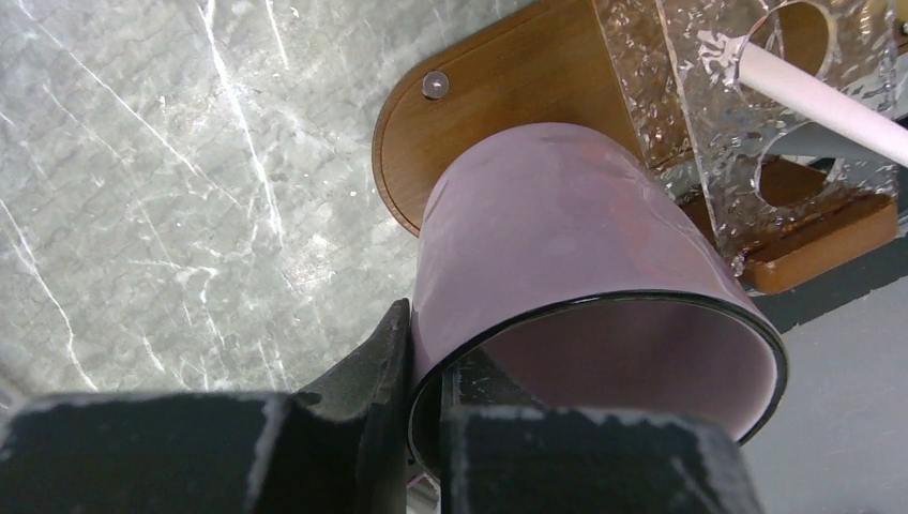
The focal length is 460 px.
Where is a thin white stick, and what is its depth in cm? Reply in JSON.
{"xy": [767, 74], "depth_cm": 16.2}
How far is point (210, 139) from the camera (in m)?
0.23
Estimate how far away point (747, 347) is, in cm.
10.7
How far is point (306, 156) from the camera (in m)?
0.24
